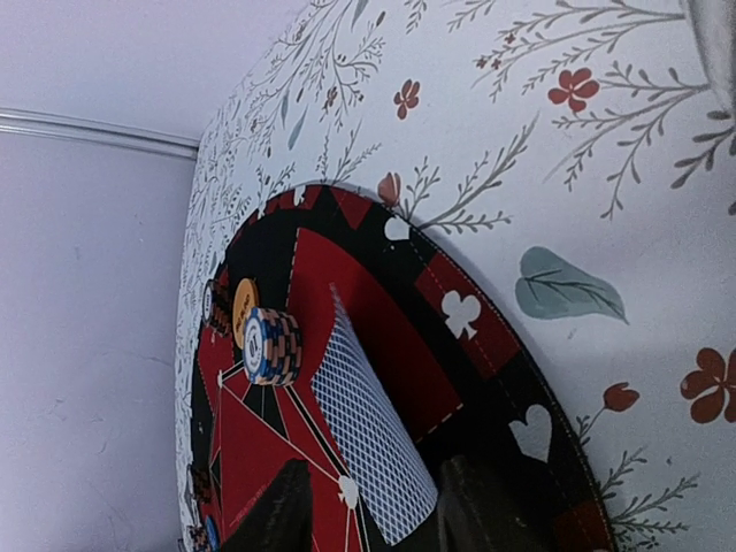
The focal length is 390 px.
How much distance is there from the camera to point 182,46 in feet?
1.039

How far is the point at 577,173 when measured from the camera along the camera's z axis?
87 millimetres

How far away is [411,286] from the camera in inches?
5.15

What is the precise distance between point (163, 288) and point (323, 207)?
1.686 ft

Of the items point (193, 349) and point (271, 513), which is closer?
point (271, 513)

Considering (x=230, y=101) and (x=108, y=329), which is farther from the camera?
(x=108, y=329)

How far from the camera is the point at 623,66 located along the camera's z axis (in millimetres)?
75

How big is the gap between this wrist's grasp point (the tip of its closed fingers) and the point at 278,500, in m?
0.027

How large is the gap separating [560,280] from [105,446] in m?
0.723

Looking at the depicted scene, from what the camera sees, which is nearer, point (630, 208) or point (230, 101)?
point (630, 208)

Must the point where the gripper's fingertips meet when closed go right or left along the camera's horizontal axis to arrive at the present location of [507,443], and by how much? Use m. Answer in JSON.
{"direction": "right", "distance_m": 0.035}

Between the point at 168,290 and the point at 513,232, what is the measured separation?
24.27 inches

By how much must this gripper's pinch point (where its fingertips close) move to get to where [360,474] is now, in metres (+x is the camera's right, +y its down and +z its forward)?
(-0.005, 0.024, 0.044)

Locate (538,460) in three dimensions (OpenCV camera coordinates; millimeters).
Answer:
(42, 47, 84)

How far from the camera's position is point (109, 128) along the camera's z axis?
49.5 cm

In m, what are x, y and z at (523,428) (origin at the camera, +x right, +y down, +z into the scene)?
(0.039, 0.039, 0.090)

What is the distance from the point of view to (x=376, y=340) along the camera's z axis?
142 millimetres

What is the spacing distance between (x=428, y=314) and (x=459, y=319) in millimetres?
13

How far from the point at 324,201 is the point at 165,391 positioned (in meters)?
0.570

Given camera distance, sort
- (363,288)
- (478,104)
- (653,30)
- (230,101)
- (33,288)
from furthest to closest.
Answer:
1. (33,288)
2. (230,101)
3. (363,288)
4. (478,104)
5. (653,30)

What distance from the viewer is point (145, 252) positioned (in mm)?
568

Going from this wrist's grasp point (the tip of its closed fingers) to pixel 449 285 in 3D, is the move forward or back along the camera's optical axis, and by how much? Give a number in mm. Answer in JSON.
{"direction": "forward", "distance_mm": 24}

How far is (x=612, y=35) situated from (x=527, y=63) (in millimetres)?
29

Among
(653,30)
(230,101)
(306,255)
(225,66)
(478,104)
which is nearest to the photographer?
(653,30)

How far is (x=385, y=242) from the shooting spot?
0.144 m

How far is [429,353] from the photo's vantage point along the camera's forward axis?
12.0 centimetres

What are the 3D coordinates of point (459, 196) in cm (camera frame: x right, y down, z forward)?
(2.8, -2.4, 11.9)
